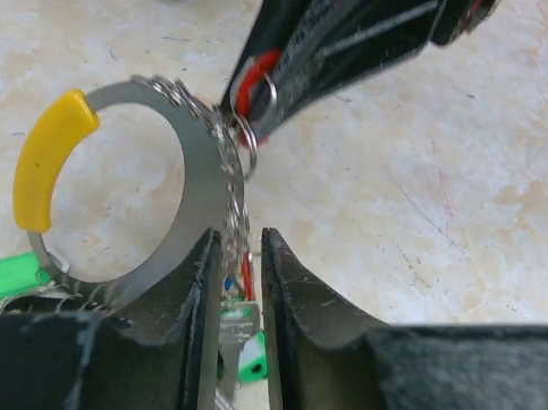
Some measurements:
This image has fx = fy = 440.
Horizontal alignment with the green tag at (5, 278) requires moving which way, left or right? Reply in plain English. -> Easy: left.
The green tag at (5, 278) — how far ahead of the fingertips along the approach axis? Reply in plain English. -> The green tag at (5, 278): 0.026 metres.
